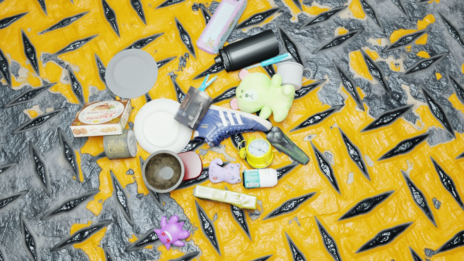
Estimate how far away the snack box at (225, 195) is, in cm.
94.9
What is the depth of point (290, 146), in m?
0.98
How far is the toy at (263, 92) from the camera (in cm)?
101.4
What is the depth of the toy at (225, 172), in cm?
100.9
